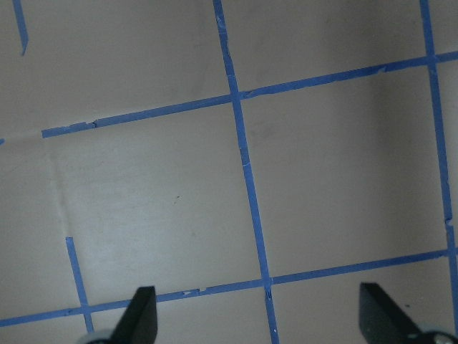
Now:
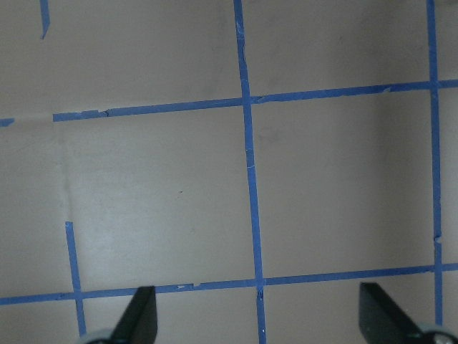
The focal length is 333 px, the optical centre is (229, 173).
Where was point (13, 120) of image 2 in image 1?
[3, 141]
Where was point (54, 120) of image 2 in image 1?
[44, 136]
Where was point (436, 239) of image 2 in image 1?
[447, 222]
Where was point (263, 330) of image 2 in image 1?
[275, 330]
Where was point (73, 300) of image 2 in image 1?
[81, 315]
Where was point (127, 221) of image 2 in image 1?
[126, 232]
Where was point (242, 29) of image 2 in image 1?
[223, 23]
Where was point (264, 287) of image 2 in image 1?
[272, 286]
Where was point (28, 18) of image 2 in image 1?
[6, 36]
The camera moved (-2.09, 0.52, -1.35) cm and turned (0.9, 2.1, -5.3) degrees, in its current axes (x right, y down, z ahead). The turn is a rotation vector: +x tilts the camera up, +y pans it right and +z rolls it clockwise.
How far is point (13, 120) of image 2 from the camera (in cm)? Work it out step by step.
In image 1: (3, 141)
Lens distortion: small
Without the rotation = (3, 141) rotated by (-0.9, -2.1, 5.3) degrees = (-11, 124)
Parallax in x = -11 − 13 = -24 px
Pixels from centre = -11 − 229 = -240 px
Depth = (focal length × move right − pixels from centre × move ahead) / parallax = (333 × (-2.09) − (-240) × (-1.35)) / (-24) = (-695.97 − 324) / (-24) = -1019.97 / (-24) = 42.5 cm
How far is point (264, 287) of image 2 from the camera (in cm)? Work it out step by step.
In image 1: (272, 286)
Lens distortion: small
Without the rotation = (272, 286) rotated by (-0.9, -2.1, 5.3) degrees = (249, 294)
Parallax in x = 249 − 264 = -15 px
Pixels from centre = 249 − 229 = 20 px
Depth = (focal length × move right − pixels from centre × move ahead) / parallax = (333 × (-2.09) − 20 × (-1.35)) / (-15) = (-695.97 − (-27)) / (-15) = -668.97 / (-15) = 44.6 cm
